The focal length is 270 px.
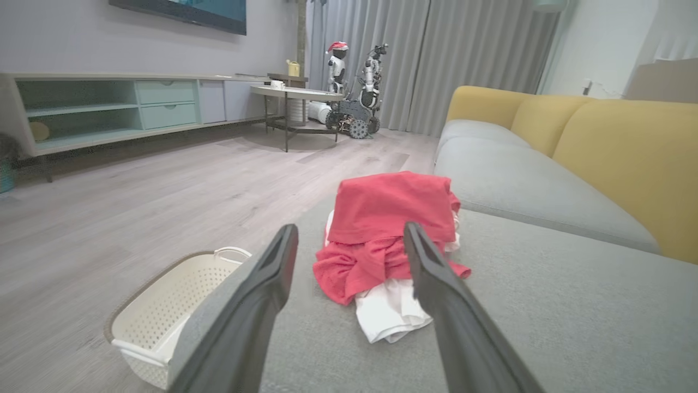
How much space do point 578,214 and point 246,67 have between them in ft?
9.647

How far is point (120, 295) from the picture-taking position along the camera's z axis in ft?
2.361

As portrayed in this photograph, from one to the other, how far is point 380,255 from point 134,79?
1900 millimetres

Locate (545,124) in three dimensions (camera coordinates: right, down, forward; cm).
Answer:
(125.7, -53.6, 167.2)

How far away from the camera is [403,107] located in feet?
11.949

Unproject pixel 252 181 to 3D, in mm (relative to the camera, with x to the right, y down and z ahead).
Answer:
(-557, -154, 1530)

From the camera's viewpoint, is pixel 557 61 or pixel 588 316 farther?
pixel 557 61

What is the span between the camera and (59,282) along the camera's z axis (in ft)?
2.372

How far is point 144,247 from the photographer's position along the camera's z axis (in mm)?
910

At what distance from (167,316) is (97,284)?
30.2 cm

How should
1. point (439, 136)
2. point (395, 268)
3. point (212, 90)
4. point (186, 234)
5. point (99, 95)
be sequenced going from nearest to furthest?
1. point (395, 268)
2. point (186, 234)
3. point (99, 95)
4. point (212, 90)
5. point (439, 136)

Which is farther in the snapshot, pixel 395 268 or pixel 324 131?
pixel 324 131

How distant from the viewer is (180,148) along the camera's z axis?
1.931 m

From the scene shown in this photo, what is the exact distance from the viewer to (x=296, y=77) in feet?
9.431

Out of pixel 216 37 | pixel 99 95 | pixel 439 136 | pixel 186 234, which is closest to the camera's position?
pixel 186 234

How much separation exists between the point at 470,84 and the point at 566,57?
1.058m

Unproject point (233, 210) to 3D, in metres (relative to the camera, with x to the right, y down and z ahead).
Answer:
(-0.531, 0.010, 1.215)

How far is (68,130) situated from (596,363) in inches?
89.62

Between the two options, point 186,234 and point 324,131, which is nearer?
point 186,234

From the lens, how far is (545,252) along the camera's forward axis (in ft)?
1.354

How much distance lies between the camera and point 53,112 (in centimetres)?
120.1

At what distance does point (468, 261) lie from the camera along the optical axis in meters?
0.378

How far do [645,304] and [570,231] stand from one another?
1.263 ft
